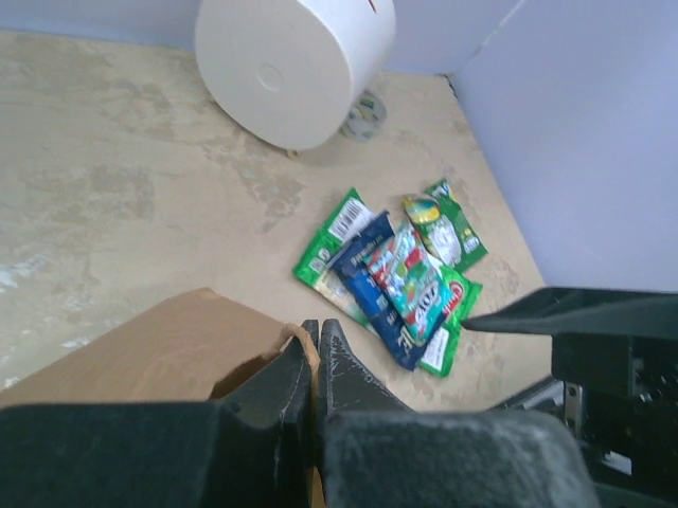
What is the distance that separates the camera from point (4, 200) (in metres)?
0.466

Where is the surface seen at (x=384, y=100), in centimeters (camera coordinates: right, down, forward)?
(8.2, -32.7, 85.1)

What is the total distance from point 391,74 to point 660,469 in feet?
2.815

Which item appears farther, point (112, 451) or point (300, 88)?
point (300, 88)

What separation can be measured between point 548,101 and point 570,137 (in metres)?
0.092

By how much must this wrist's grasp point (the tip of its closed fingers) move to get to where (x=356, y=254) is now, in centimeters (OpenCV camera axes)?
(2.6, -2.9, 45.6)

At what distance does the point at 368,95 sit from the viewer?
2.553 feet

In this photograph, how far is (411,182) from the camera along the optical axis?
794mm

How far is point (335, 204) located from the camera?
27.01 inches

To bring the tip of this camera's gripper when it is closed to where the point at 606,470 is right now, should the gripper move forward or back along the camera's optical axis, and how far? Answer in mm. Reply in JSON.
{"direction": "forward", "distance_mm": 70}

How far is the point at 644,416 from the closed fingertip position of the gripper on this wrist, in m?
0.194

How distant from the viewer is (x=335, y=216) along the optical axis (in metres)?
0.649

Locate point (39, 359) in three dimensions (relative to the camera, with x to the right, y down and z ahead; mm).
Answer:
(-319, 107, 426)

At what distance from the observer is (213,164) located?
60.9cm

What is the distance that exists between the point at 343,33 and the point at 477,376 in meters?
0.556

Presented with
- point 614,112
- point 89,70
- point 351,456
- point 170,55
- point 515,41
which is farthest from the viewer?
point 515,41

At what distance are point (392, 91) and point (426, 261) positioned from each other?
0.426 meters

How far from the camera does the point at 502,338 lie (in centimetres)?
75.1

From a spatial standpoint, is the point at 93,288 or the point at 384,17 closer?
the point at 93,288

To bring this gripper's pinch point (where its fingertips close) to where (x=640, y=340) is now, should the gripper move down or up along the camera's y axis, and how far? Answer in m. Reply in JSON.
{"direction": "down", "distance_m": 0.021}

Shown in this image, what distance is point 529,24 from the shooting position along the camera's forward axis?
85.6 cm

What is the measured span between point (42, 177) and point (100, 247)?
110 mm

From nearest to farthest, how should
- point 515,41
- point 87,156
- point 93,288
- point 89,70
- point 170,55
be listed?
point 93,288
point 87,156
point 89,70
point 170,55
point 515,41

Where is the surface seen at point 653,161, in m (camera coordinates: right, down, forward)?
(0.540, -0.168, 0.712)

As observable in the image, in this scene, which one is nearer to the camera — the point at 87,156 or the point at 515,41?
the point at 87,156

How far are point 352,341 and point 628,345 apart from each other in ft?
1.355

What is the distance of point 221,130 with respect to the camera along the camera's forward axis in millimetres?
638
